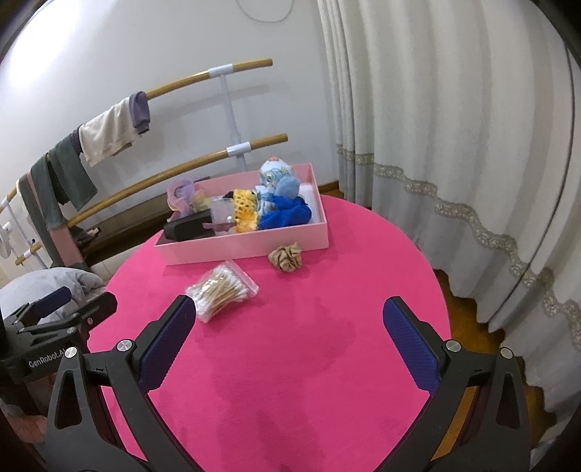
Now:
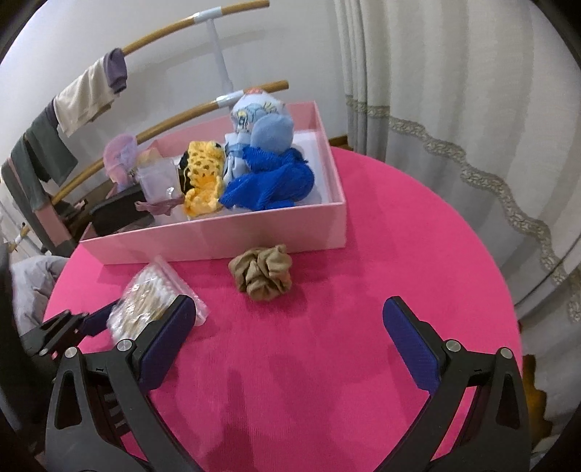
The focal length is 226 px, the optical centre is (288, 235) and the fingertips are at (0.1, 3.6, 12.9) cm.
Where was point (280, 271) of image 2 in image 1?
[297, 253]
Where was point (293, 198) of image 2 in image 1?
[301, 223]
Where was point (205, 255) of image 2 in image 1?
[252, 254]
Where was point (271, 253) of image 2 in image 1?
[292, 246]
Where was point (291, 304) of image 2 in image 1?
[302, 273]
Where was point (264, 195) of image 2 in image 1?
[285, 222]
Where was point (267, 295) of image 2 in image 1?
[290, 268]
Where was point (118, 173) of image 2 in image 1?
[182, 204]
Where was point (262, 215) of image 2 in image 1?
[284, 230]
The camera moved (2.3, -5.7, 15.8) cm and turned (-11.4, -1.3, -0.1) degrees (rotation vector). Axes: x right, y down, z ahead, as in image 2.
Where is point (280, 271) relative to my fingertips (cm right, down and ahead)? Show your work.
Match in image 1: (297, 253)
Lens distortion: small
With the camera's turn undone = (297, 253) rotated by (11.4, 1.3, 0.1) degrees = (302, 208)
Shift in y = 208 - 271 = -63 px
Pixels from centre = 208 - 235 = -27 px
Depth = (focal length * move down - pixels from centre * move ahead) / shift = (226 * (-5.7) - (-27) * 15.8) / (-63) = (-1288.2 - (-426.6)) / (-63) = -861.6 / (-63) = 13.7 cm
Right of the camera = (x - centre x) * depth / focal length = (280 - 288) * 13.7 / 226 = -0.5 cm
Down from the camera = (y - centre y) * depth / focal length = (271 - 235) * 13.7 / 226 = 2.2 cm
Offset = (right, down, depth) - fingertips = (-0.5, 2.2, 13.7) - (0.1, 3.6, 12.9) = (-0.6, -1.4, 0.8) cm
Is that point where the fingertips would close? maybe
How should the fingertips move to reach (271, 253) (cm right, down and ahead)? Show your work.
Match in image 1: (292, 246)
Lens distortion: small
With the camera's turn undone = (292, 246) rotated by (11.4, 1.3, 0.1) degrees = (297, 201)
Shift in y = 201 - 253 = -52 px
Pixels from centre = 201 - 235 = -34 px
Depth = (focal length * move down - pixels from centre * move ahead) / shift = (226 * (-5.7) - (-34) * 15.8) / (-52) = (-1288.2 - (-537.2)) / (-52) = -751 / (-52) = 14.4 cm
Right of the camera = (x - centre x) * depth / focal length = (271 - 288) * 14.4 / 226 = -1.1 cm
Down from the camera = (y - centre y) * depth / focal length = (253 - 235) * 14.4 / 226 = 1.1 cm
Offset = (right, down, depth) - fingertips = (-1.1, 1.1, 14.4) - (0.1, 3.6, 12.9) = (-1.2, -2.5, 1.5) cm
Is that point where the fingertips would close? no
